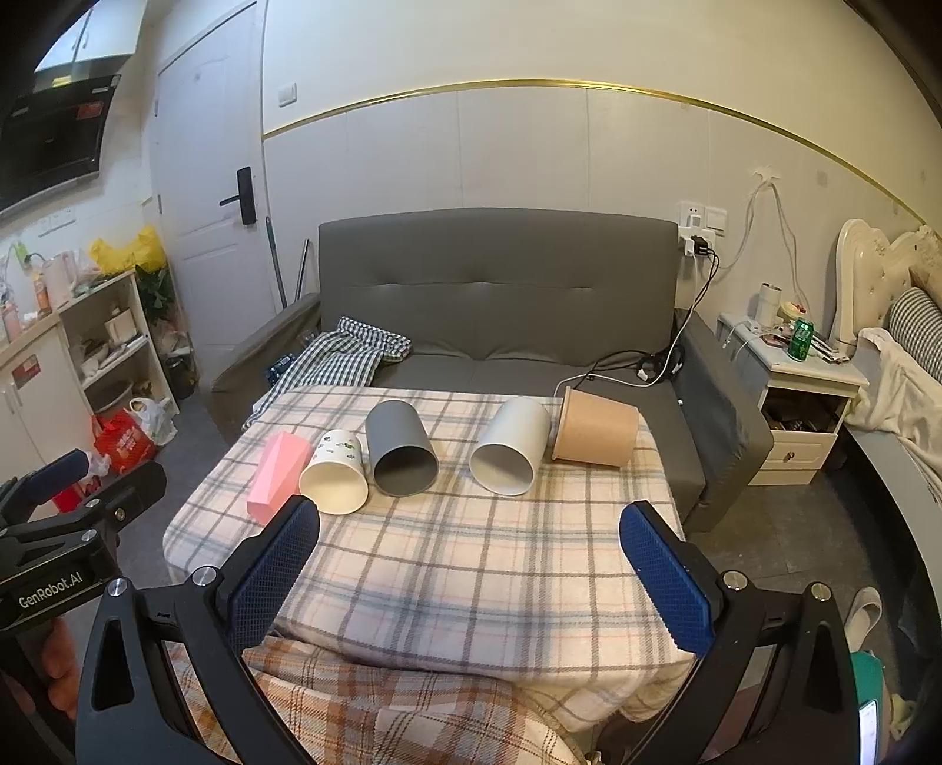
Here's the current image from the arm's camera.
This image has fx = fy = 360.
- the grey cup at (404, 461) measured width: 65 mm
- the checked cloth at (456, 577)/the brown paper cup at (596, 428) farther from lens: the brown paper cup
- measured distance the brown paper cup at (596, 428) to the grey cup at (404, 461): 218 mm
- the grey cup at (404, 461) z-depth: 407 mm
